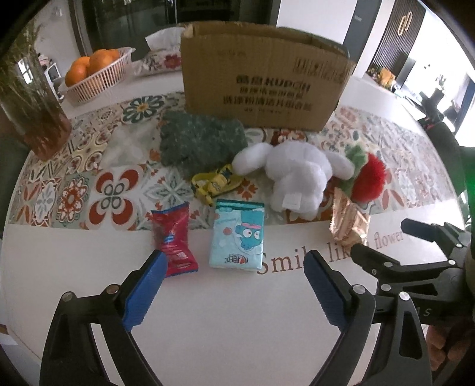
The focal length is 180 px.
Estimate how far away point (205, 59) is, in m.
0.162
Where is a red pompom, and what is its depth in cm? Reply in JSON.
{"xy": [370, 181], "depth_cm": 19.6}
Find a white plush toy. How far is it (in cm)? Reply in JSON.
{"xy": [300, 169], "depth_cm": 17.5}
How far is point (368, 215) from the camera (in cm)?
22.6
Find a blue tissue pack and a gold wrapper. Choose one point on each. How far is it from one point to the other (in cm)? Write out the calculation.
Blue tissue pack: pixel (238, 236), depth ~ 17.5 cm
Gold wrapper: pixel (350, 224), depth ~ 18.4 cm
Difference in the image plane ~ 13.3 cm
Depth difference = 18.4 - 17.5 = 0.9 cm
Straight-line distance = sqrt(difference in the image plane**2 + depth difference**2) = sqrt(13.3**2 + 0.9**2) = 13.3 cm
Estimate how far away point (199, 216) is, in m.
0.209
